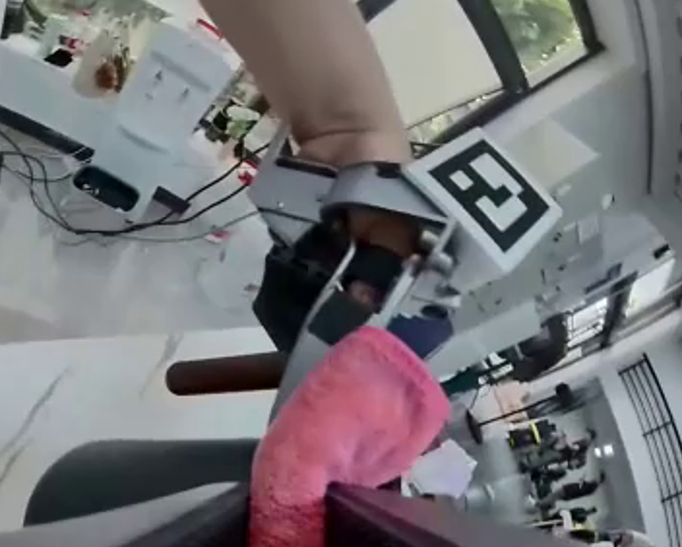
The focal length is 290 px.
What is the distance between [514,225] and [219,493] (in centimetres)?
16.7

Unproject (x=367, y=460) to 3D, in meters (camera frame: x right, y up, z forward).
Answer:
(0.012, -0.067, 0.093)

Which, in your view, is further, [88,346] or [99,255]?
[99,255]

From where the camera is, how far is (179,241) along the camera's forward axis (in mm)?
1409

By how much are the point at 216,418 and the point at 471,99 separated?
2.273 m

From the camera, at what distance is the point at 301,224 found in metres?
0.157

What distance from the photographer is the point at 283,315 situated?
0.164 meters

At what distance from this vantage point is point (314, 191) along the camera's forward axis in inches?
6.08

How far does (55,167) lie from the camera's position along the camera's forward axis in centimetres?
102.5

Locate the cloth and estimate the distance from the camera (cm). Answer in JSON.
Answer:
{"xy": [307, 524], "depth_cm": 7.0}

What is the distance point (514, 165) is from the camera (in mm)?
153

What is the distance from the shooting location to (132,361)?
244 mm

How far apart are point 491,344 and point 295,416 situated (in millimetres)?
2574

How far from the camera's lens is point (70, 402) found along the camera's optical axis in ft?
0.566

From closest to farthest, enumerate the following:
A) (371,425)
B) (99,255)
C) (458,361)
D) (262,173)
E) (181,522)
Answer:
(181,522), (371,425), (262,173), (99,255), (458,361)

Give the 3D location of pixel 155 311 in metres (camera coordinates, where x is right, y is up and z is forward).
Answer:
(-0.790, -0.138, 1.087)

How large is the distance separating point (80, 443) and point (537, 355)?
382.6 centimetres

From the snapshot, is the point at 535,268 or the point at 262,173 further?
the point at 535,268
